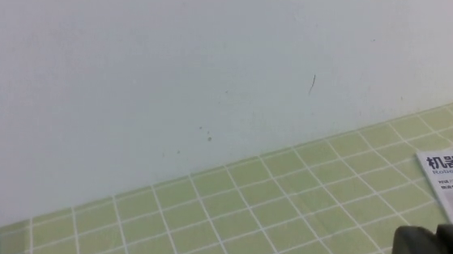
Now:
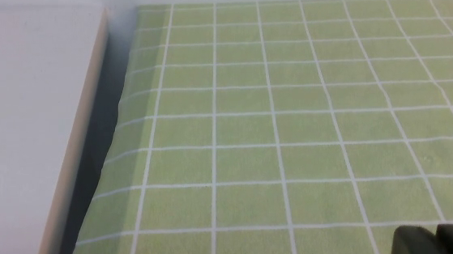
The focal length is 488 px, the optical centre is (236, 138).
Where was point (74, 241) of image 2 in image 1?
out of view
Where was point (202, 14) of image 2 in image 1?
[62, 225]
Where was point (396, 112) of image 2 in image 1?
out of view
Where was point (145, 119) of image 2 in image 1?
out of view
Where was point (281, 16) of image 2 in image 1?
[138, 209]
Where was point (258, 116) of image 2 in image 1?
out of view
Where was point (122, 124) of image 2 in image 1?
out of view
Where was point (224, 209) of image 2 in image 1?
out of view
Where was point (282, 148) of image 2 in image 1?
out of view
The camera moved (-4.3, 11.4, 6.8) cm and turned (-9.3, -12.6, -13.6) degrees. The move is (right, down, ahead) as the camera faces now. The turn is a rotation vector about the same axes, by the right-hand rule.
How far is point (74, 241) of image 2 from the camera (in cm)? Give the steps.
In image 1: out of view, so can't triangulate
Depth: about 36.5 cm
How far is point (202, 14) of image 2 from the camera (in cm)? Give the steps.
In image 1: (62, 225)
Lens distortion: small
Corrected for the turn = (62, 225) rotated by (9.3, 12.6, 13.6) degrees = (171, 115)
Shift in y = 115 - 14 = 101 px
Pixels from centre = 115 - 138 = -23 px
Depth = (focal length * move down - pixels from centre * move ahead) / shift = (488 * 11.4 - (-23) * 6.8) / 101 = (5563.2 - (-156.4)) / 101 = 5719.6 / 101 = 56.6 cm
